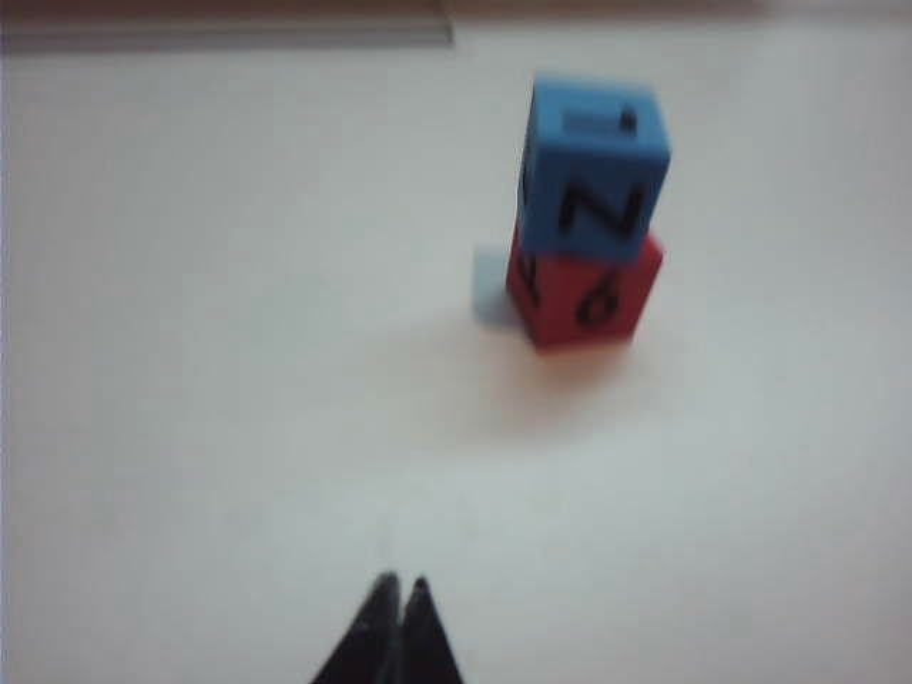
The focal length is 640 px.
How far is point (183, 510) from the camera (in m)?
0.236
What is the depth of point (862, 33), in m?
0.675
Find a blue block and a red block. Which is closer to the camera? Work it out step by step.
Blue block: pixel (596, 156), depth: about 24.2 cm
Red block: pixel (572, 298), depth: about 28.8 cm
Comparison: 24.2 < 28.8
Answer: blue block
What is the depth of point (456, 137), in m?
0.440
